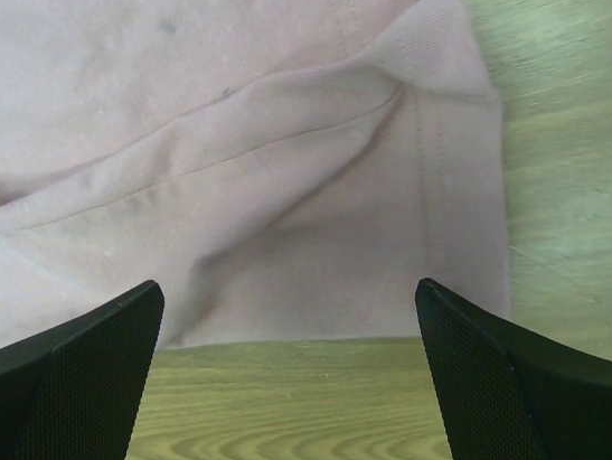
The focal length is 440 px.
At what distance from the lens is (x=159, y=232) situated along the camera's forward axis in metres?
0.192

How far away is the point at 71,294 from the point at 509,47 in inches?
8.58

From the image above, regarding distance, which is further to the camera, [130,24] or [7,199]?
[7,199]

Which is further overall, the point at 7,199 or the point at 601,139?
the point at 7,199

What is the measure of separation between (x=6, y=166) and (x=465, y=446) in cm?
22.1

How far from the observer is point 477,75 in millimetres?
138

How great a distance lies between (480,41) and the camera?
0.137 m

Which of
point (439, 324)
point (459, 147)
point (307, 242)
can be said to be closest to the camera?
point (439, 324)

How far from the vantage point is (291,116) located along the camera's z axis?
0.527 feet

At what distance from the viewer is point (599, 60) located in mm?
131

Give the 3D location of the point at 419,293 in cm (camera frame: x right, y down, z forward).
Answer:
(3.9, 2.2, 15.1)

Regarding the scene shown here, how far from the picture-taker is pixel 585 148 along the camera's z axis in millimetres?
139

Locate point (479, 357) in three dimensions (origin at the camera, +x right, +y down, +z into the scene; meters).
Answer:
(0.038, 0.028, 0.096)

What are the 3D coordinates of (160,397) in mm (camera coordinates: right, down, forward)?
(-75, 86, 224)

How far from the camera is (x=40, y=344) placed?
0.091 metres

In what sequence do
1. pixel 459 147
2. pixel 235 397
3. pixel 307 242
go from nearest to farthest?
1. pixel 459 147
2. pixel 307 242
3. pixel 235 397

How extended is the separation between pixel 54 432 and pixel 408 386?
0.449 ft

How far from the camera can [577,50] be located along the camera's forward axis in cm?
13.1

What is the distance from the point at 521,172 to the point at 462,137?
2.3cm

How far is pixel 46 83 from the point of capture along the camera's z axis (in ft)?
0.604

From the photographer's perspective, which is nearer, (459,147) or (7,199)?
(459,147)

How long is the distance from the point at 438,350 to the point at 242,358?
0.342 feet

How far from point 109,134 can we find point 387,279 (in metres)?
0.130
